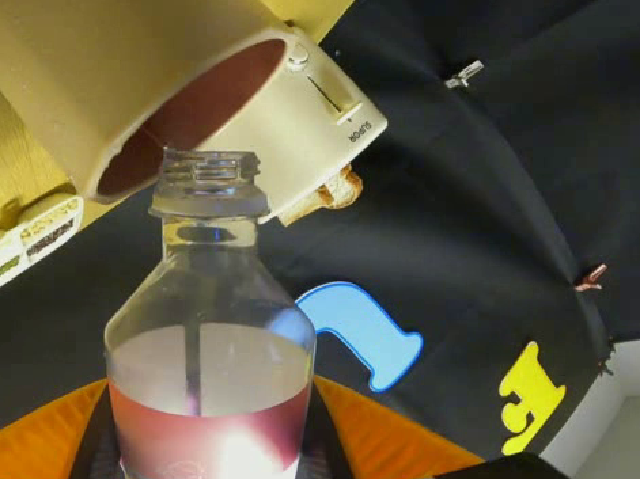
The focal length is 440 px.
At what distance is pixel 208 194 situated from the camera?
0.099 m

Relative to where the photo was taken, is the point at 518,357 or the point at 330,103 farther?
the point at 518,357

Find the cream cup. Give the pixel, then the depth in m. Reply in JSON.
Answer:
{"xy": [112, 52], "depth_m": 0.067}

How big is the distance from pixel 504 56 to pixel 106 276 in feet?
3.217

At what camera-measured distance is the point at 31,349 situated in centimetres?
55.6

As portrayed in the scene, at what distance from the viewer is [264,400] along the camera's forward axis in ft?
0.344

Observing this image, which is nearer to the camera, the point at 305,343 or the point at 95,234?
the point at 305,343

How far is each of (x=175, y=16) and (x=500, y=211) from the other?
109.6 cm

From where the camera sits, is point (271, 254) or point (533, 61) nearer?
point (271, 254)

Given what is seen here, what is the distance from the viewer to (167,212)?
3.90 inches

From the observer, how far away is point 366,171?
0.887 meters

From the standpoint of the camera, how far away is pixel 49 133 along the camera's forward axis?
0.077 metres

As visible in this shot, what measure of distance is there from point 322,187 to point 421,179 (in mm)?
525

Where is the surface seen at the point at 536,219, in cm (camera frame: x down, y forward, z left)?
(-4.7, 111.0, -59.1)

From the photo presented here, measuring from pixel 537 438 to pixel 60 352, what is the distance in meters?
1.246

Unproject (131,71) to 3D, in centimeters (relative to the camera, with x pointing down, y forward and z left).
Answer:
(-3.4, 6.8, 3.2)

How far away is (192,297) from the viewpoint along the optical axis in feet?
0.339

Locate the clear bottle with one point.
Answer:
(209, 368)

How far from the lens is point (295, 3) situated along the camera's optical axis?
15.54 inches
